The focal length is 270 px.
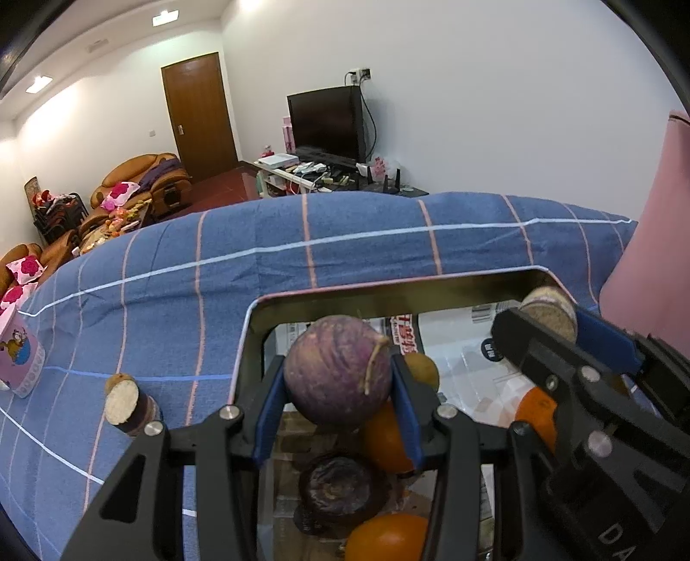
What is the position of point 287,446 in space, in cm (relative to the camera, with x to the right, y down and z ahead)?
(-2.6, 8.1, 12.3)

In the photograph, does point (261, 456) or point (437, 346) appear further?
point (437, 346)

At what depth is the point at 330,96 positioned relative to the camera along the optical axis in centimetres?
117.4

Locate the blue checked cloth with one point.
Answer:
(173, 281)

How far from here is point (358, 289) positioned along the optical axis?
14.6cm

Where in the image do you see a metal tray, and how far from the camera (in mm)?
(388, 294), 152 mm

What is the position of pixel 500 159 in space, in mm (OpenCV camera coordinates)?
(633, -524, 776)

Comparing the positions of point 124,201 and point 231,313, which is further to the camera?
point 124,201

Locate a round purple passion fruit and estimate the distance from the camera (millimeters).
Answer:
[332,363], 90 millimeters

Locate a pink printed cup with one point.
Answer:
(20, 358)

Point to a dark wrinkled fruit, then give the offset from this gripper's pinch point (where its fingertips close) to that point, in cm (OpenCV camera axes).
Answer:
(341, 488), offset (0.2, 4.4, -4.4)

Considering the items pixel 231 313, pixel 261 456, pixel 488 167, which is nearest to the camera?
pixel 261 456

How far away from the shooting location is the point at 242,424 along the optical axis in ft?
0.24

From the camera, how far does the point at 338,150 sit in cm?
139.2

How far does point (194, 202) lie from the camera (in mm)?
2763

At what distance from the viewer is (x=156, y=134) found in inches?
101.96

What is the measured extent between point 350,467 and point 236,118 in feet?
14.03

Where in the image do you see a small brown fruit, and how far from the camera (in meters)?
[425,371], 0.125 meters

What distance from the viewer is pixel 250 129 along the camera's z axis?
9.134 feet

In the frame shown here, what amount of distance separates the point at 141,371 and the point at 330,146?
1599 millimetres

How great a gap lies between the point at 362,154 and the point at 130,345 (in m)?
1.40

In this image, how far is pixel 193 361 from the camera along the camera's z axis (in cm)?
16.6

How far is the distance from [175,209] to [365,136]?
2400mm
